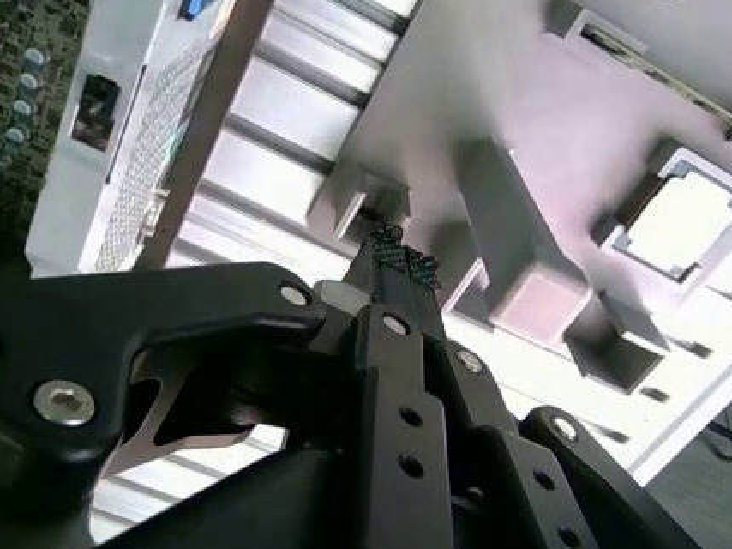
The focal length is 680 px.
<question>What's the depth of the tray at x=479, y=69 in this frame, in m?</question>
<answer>around 0.339 metres</answer>
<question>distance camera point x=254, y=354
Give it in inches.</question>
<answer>around 4.2 inches</answer>
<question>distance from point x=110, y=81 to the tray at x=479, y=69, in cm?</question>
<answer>around 20.8 centimetres</answer>
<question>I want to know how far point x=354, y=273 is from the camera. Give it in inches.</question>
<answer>around 6.3 inches</answer>
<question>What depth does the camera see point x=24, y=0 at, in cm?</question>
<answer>around 30.6 centimetres</answer>
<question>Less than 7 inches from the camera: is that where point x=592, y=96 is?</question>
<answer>no</answer>
